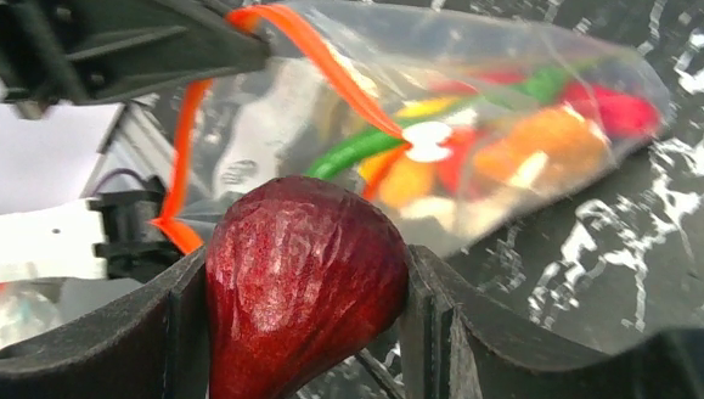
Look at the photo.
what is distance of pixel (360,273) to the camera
Roughly 4.4 in.
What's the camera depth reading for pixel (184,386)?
Roughly 3.9 in.
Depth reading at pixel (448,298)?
Roughly 3.9 in.
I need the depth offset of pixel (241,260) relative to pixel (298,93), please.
Roughly -5.0 in.
